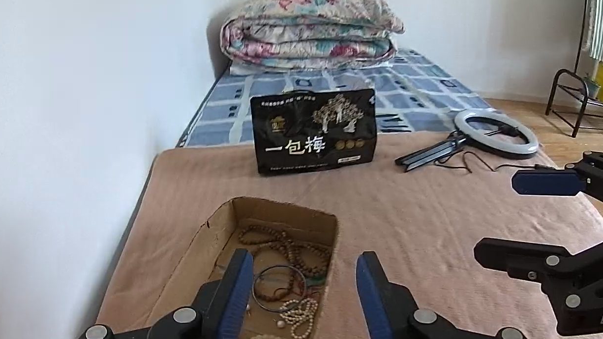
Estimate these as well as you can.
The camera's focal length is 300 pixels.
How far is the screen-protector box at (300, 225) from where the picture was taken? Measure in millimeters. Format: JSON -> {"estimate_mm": null}
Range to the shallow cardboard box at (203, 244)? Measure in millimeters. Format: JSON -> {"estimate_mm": 380}
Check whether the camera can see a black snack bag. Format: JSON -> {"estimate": true}
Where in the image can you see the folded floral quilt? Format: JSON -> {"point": [309, 31]}
